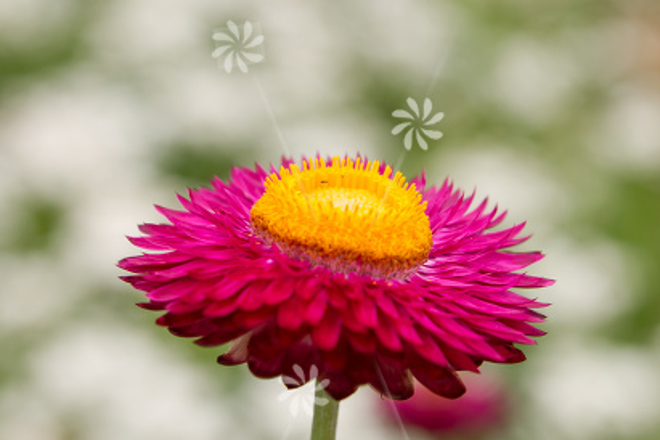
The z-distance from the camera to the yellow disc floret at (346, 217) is 7 inches.
